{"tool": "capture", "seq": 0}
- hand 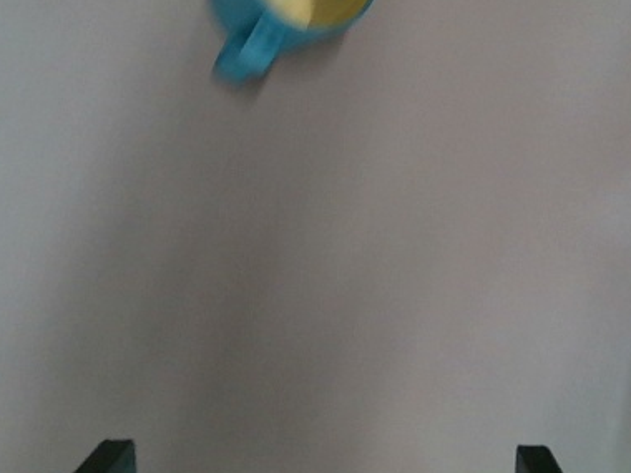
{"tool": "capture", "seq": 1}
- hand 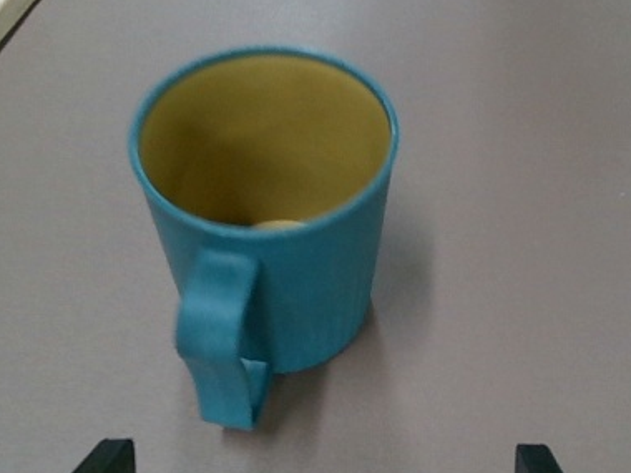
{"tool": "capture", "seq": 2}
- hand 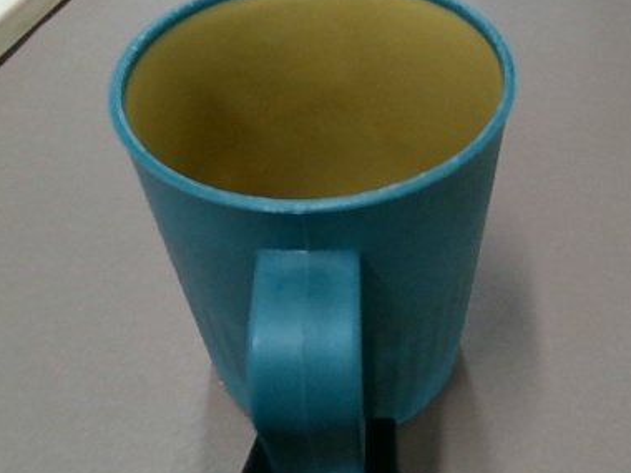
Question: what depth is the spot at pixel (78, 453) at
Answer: 17.8 cm

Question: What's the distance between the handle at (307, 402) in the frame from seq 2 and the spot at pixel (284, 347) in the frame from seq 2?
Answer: 0.9 cm

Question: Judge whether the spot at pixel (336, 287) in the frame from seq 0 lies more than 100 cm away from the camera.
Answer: no

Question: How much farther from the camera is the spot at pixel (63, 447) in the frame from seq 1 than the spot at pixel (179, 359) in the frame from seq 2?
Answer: 3.8 cm

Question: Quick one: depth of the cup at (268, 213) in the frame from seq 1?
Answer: 27.9 cm

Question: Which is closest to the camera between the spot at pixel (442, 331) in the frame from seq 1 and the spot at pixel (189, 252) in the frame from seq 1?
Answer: the spot at pixel (189, 252) in the frame from seq 1

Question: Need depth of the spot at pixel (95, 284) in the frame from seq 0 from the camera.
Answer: 41.3 cm

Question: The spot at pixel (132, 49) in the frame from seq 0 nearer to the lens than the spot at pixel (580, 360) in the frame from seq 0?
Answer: yes

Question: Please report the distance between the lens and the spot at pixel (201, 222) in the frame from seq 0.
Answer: 43.5 cm

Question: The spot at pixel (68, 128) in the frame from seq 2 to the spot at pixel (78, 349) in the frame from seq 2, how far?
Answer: 11.6 cm

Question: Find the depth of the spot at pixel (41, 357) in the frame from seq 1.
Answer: 25.5 cm

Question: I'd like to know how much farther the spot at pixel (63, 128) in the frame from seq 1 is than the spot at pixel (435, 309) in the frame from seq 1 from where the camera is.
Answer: 6.2 cm

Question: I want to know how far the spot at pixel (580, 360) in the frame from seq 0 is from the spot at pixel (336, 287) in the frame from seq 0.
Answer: 26.0 cm

